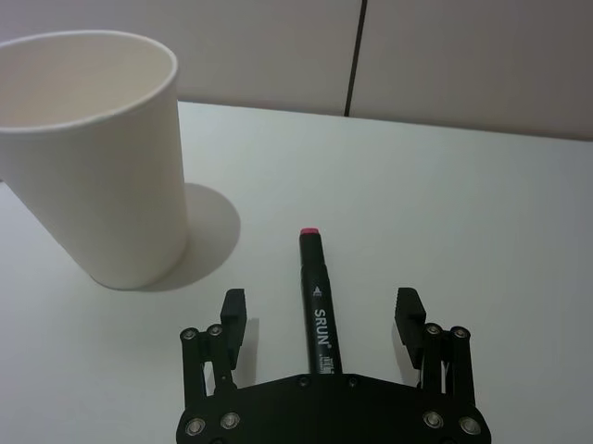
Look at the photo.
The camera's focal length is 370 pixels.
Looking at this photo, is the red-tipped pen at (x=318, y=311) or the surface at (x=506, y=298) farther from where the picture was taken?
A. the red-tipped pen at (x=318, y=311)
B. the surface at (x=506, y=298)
B. the surface at (x=506, y=298)
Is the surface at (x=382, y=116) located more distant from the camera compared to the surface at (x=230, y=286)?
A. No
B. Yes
B. Yes
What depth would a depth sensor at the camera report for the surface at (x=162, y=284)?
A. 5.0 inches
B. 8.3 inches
B. 8.3 inches
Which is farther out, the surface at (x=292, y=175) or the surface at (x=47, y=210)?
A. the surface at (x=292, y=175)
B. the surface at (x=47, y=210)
A. the surface at (x=292, y=175)
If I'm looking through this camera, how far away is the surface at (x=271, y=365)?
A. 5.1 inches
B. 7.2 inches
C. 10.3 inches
B. 7.2 inches
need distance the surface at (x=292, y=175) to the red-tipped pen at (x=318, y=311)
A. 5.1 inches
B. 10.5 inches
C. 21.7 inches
A. 5.1 inches
